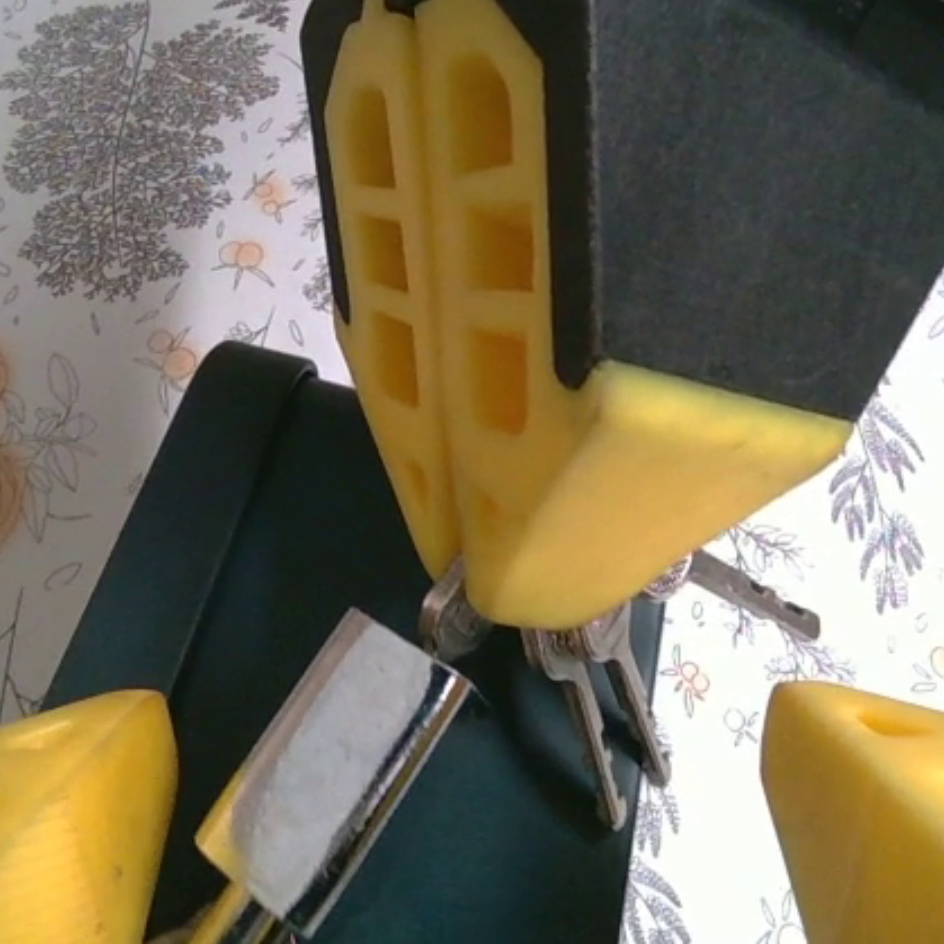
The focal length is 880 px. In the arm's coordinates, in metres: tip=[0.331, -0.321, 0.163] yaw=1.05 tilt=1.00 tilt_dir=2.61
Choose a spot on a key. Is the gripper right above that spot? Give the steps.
Key: pixel (550, 652)
Spot straight below the gripper: (472, 725)
Offset right in the picture ≈ 0.010 m
Offset up in the picture ≈ 0.009 m
Picture right, in the arm's axes = (cos(yaw), sin(yaw)) = (cos(1.05), sin(1.05)) = (0.498, 0.867)
Picture up, in the arm's axes = (-sin(yaw), cos(yaw)) = (-0.867, 0.498)
Move = offset right × picture right + offset up × picture up = 0.010 × (0.498, 0.867) + 0.009 × (-0.867, 0.498) = (-0.003, 0.013) m
New position = tip + move = (0.331, -0.321) + (-0.003, 0.013) = (0.328, -0.308) m
Length of the move = √((-0.003)² + 0.013²) = 0.013 m
Lined up (within 0.02 m)? 0.013 < 0.02, so yes
